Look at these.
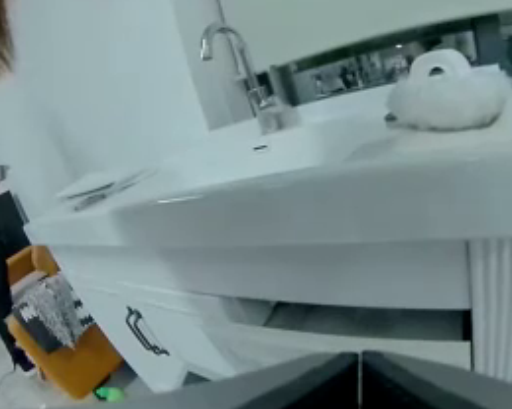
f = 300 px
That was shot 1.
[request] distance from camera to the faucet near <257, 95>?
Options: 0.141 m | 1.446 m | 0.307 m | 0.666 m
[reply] 0.666 m
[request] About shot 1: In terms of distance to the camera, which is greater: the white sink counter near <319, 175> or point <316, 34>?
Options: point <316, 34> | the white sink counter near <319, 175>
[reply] point <316, 34>
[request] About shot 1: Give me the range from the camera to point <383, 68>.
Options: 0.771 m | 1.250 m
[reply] 0.771 m
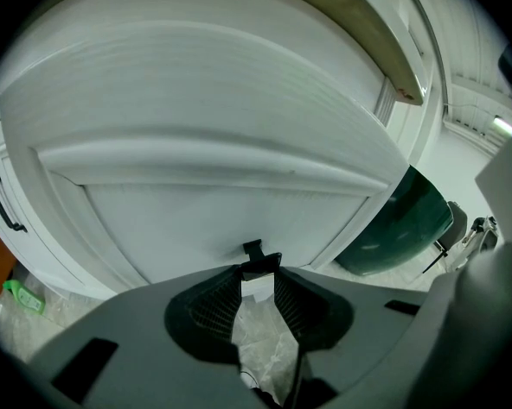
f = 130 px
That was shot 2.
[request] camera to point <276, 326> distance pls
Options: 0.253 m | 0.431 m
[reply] 0.431 m
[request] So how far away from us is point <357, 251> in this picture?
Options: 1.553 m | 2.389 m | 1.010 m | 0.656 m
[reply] 0.656 m
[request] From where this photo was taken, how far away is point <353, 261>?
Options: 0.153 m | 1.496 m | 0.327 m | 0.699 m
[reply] 0.699 m
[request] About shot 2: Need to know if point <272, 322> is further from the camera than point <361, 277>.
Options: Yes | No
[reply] No
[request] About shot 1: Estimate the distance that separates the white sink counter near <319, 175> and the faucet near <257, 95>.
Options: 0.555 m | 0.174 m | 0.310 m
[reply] 0.555 m
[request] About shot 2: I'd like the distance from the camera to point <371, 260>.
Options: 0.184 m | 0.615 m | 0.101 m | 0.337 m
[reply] 0.615 m
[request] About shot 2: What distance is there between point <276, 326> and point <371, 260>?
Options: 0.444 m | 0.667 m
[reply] 0.667 m
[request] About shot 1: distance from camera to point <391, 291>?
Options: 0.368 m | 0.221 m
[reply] 0.221 m
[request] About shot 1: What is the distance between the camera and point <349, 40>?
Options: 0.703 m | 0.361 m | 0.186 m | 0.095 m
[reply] 0.703 m
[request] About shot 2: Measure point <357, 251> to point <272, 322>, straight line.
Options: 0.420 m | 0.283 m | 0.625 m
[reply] 0.625 m
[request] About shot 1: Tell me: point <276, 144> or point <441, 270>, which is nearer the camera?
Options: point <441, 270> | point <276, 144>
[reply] point <441, 270>
